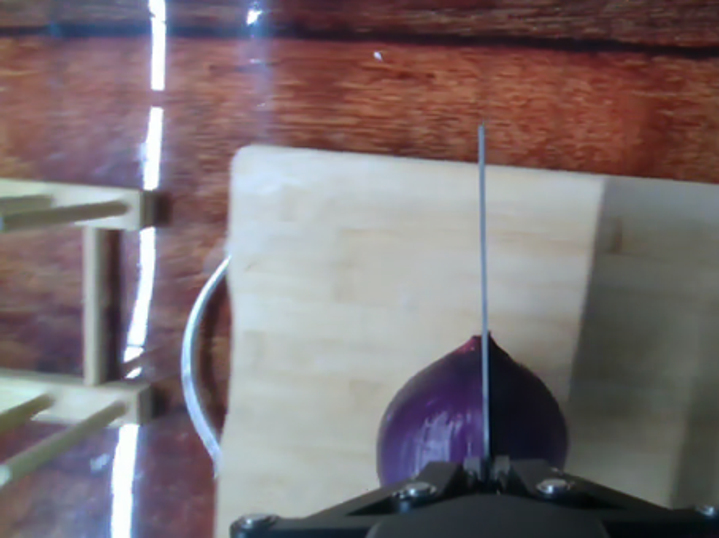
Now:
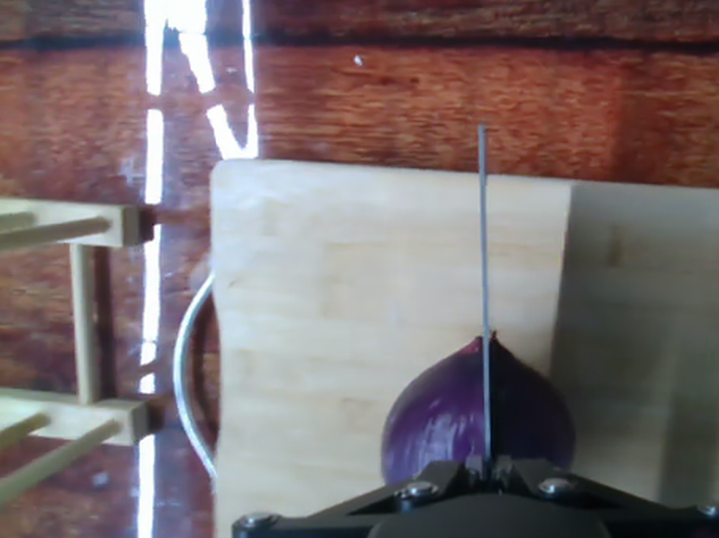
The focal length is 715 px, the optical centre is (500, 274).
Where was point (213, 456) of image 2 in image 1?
[219, 439]
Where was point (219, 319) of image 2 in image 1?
[234, 302]
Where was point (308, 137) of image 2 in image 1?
[326, 127]
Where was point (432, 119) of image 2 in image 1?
[446, 113]
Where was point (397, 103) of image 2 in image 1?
[413, 97]
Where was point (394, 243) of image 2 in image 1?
[407, 229]
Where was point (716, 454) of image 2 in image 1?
[707, 433]
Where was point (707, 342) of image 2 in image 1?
[700, 326]
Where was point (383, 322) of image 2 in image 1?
[394, 305]
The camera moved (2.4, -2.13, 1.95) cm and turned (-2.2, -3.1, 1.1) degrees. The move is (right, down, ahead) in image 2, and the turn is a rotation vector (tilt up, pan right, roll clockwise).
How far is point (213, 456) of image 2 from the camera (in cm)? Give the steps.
In image 1: (219, 439)
Lens distortion: small
Corrected for the turn = (219, 439) rotated by (2.2, 3.1, -1.1) degrees = (268, 412)
Shift in x = 268 - 213 = 55 px
Pixels from centre = 268 - 500 = -232 px
Depth = (focal length · move right - pixels from centre · move ahead) / shift = (715 · 2.4 - (-232) · 1.95) / 55 = (1716 - (-452.4)) / 55 = 2168.4 / 55 = 39.4 cm
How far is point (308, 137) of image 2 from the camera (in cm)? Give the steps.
In image 1: (326, 127)
Lens distortion: small
Corrected for the turn = (326, 127) rotated by (2.2, 3.1, -1.1) degrees = (362, 103)
Shift in x = 362 - 308 = 54 px
Pixels from centre = 362 - 500 = -138 px
Depth = (focal length · move right - pixels from centre · move ahead) / shift = (715 · 2.4 - (-138) · 1.95) / 54 = (1716 - (-269.1)) / 54 = 1985.1 / 54 = 36.8 cm
